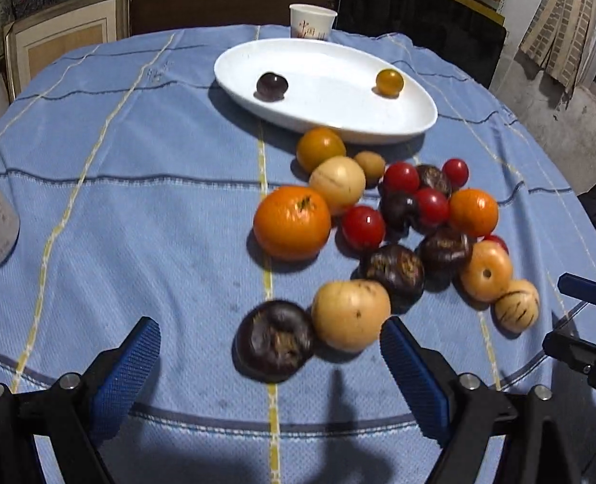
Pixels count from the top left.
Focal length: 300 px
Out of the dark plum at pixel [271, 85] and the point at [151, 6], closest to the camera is the dark plum at pixel [271, 85].
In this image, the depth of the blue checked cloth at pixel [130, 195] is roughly 19.2 centimetres.
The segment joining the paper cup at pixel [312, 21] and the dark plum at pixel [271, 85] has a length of 18.1 centimetres.
